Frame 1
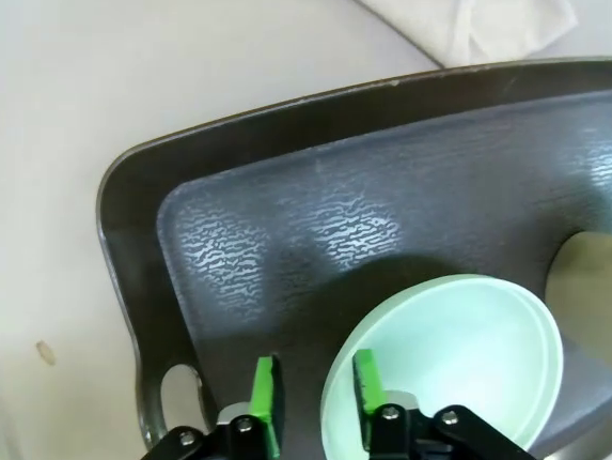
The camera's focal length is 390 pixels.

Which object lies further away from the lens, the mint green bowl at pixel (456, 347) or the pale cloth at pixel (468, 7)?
the pale cloth
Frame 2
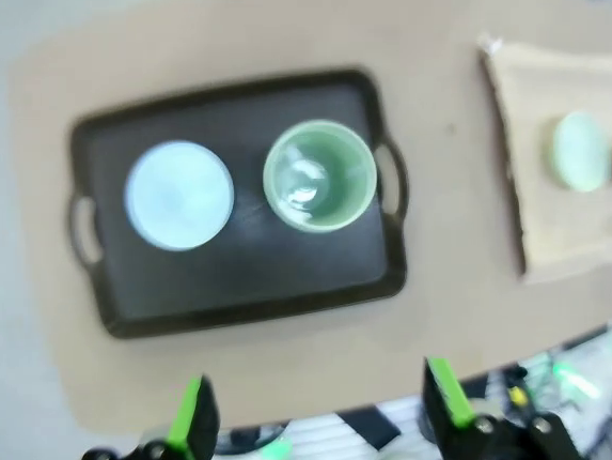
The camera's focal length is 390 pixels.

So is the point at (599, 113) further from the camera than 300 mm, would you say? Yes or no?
yes
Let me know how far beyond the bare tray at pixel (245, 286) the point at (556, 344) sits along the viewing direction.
~96 mm
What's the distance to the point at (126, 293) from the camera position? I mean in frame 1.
~150 mm
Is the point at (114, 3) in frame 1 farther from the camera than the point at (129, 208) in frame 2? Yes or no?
no
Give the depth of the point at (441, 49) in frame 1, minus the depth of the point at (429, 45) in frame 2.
-322 mm
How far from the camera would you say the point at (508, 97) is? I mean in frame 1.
~193 mm
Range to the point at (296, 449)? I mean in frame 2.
~666 mm
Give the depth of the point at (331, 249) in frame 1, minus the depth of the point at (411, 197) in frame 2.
-335 mm
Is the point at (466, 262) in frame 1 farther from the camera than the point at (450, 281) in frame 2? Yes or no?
no
